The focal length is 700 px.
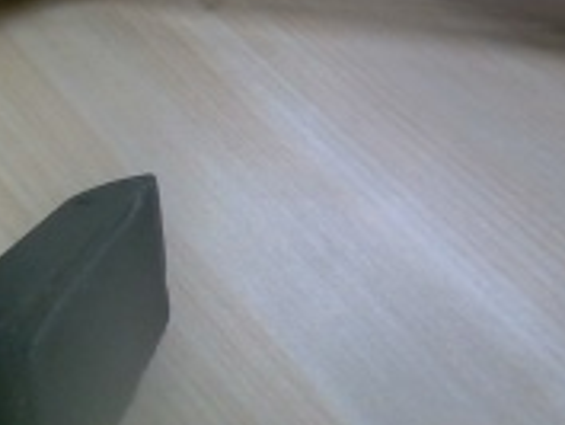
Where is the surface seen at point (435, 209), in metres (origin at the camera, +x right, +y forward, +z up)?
(0.031, 0.136, 0.001)

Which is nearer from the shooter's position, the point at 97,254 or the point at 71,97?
the point at 97,254

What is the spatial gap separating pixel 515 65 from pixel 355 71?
0.036 meters

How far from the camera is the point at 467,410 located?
0.117 meters

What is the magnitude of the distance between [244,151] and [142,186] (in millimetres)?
59

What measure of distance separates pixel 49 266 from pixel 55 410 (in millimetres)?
14

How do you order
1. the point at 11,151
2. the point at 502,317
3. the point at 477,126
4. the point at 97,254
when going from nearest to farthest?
the point at 97,254
the point at 502,317
the point at 477,126
the point at 11,151

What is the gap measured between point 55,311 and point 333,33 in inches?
4.45

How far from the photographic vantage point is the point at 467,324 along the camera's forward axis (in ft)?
0.406

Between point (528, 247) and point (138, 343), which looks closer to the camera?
point (138, 343)

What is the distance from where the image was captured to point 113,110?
6.53 inches

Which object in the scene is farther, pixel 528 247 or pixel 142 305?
pixel 528 247

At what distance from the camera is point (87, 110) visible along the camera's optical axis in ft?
0.550

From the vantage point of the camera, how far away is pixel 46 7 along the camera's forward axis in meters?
0.187

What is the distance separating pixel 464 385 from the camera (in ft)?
0.390

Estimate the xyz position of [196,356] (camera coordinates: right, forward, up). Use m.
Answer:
(-0.015, 0.132, -0.026)

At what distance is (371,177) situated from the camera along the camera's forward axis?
143mm

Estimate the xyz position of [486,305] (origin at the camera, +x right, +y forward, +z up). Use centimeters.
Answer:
(3.8, 12.5, -1.7)

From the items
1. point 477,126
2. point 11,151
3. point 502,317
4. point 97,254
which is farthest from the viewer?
point 11,151

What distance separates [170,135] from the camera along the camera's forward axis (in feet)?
0.522

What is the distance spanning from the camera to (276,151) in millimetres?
151
